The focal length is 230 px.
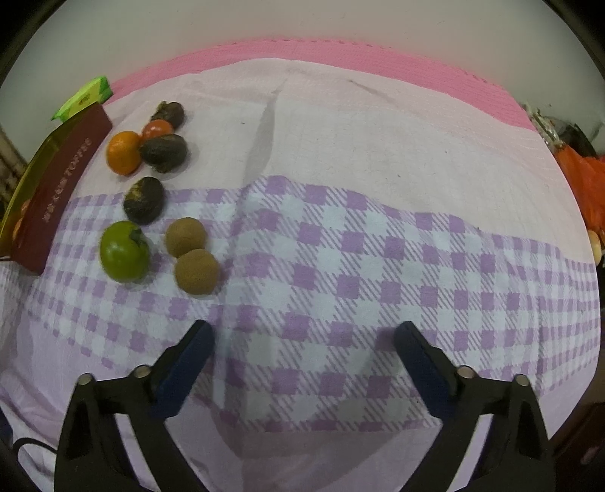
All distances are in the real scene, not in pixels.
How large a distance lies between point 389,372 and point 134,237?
16.2 centimetres

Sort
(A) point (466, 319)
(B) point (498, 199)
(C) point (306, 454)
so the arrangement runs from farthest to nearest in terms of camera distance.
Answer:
(B) point (498, 199), (A) point (466, 319), (C) point (306, 454)

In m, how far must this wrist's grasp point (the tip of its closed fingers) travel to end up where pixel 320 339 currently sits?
0.020

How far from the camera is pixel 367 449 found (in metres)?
0.090

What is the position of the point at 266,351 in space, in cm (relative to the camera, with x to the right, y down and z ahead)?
(-1.7, 4.3, 9.7)

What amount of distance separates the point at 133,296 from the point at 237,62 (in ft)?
1.130

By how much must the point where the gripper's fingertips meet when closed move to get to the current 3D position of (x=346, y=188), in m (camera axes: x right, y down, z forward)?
(0.027, -0.082, 0.018)

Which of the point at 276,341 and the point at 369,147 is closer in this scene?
the point at 276,341

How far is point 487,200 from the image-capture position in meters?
0.154

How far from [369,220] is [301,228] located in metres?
0.041

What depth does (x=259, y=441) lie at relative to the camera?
0.091 metres

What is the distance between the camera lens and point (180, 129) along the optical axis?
7.26 inches

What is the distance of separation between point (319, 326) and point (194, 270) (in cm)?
7.0

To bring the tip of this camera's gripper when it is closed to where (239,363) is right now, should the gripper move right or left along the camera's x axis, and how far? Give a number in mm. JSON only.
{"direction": "left", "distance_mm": 30}

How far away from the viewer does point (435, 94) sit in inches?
8.95

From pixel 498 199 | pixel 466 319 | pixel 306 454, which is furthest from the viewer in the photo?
pixel 498 199

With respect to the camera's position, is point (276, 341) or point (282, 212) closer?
point (276, 341)

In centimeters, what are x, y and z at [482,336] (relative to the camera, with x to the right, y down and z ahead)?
(11.7, 5.2, 11.2)

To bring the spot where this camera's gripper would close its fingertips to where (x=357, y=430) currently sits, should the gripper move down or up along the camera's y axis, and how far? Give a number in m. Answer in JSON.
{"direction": "down", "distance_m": 0.055}

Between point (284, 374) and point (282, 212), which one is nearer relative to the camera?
point (284, 374)

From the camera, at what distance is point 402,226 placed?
0.137 meters

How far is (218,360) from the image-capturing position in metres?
0.105

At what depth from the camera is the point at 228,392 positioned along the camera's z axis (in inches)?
3.62

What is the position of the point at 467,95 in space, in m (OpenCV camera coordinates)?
(0.279, -0.274, 0.246)

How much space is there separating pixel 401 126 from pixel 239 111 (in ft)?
0.514

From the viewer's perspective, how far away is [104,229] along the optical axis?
0.456 ft

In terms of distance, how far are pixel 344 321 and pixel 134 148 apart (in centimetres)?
21.4
